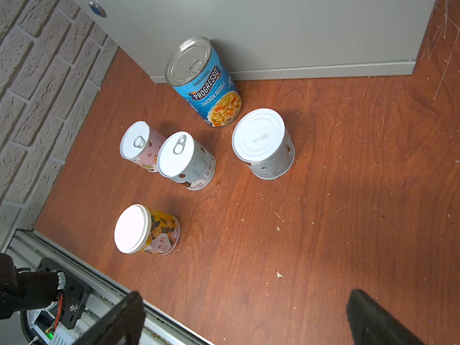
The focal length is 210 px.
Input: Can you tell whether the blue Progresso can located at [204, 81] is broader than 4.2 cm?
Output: yes
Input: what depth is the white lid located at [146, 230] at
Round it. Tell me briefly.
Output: About 30 cm from the camera.
